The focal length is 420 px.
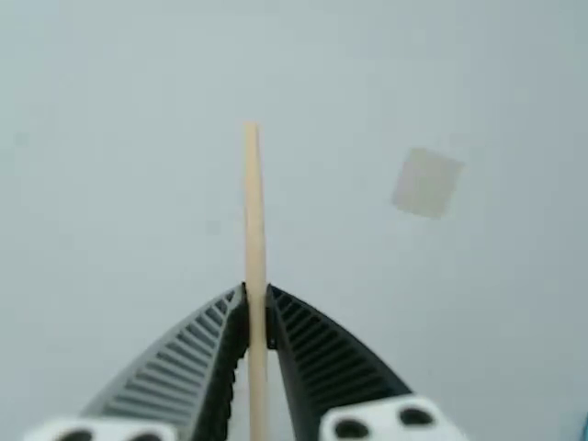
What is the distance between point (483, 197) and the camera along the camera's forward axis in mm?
397

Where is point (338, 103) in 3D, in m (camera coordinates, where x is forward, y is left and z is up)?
(0.331, -0.042, 0.093)

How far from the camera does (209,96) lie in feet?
1.017

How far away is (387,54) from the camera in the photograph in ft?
1.054

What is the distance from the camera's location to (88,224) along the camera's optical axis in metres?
0.334

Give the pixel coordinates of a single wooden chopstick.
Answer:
(254, 211)

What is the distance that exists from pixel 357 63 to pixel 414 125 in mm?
76

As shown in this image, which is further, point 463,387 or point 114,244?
point 463,387

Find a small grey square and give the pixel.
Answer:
(427, 182)

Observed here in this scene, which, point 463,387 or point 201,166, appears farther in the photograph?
point 463,387

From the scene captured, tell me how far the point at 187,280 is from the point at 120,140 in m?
0.135

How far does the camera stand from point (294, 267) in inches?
15.39

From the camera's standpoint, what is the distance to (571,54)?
366 mm

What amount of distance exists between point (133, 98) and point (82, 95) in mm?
34

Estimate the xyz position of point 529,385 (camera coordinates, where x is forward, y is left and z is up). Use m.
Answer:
(0.506, -0.295, -0.200)

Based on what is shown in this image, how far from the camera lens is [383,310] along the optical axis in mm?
429

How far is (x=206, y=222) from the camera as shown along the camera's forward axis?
0.353m

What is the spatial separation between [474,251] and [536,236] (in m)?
0.066
